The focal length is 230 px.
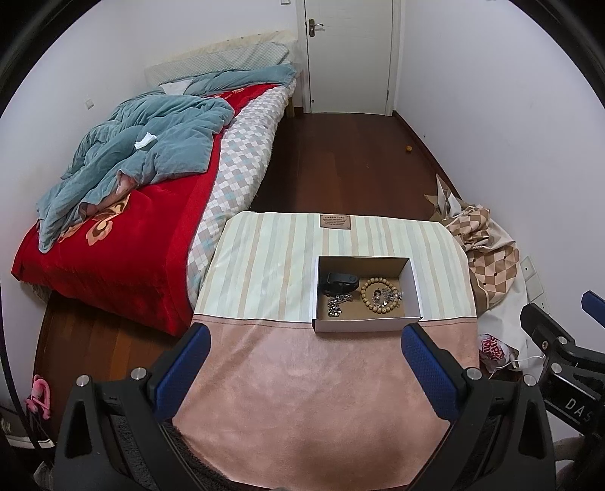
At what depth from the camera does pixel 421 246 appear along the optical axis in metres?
0.500

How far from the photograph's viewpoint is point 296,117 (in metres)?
2.016

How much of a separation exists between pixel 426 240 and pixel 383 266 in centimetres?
17.6

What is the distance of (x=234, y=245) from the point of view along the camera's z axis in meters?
0.526

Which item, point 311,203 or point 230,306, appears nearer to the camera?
point 230,306

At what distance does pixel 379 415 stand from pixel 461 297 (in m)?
0.303

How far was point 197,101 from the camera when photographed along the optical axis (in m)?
0.819

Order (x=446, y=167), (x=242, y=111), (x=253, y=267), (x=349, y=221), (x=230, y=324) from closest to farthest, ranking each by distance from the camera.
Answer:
(x=230, y=324), (x=253, y=267), (x=349, y=221), (x=242, y=111), (x=446, y=167)

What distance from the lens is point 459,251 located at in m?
0.478

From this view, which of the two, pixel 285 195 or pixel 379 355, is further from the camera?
pixel 285 195

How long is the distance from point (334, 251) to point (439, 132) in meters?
1.431

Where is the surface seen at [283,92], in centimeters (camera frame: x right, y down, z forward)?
(-14.2, -108.5, 125.3)

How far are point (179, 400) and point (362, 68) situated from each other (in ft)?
8.210

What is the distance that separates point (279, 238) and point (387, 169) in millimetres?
1240

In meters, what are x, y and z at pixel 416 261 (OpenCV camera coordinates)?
(0.253, 0.010, 0.480)

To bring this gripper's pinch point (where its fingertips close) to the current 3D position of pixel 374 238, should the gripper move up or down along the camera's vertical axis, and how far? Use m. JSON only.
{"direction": "up", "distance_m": 0.077}

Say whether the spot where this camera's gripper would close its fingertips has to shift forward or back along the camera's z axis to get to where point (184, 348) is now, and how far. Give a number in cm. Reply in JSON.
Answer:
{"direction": "back", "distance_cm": 4.9}

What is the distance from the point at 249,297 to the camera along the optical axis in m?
0.451

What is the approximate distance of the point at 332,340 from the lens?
0.395 m

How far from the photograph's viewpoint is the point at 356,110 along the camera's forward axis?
2048 mm

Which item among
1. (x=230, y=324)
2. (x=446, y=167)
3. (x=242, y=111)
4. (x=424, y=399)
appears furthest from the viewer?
(x=446, y=167)

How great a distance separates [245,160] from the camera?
0.725m

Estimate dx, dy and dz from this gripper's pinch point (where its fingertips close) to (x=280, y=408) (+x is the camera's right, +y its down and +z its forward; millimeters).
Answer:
(-41, 220, 197)

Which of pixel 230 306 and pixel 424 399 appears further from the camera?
pixel 230 306

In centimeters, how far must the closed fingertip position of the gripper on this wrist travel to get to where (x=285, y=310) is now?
31.2

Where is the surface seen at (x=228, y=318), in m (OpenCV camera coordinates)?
(-0.149, 0.121, 0.426)

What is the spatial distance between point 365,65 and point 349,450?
256.9 centimetres
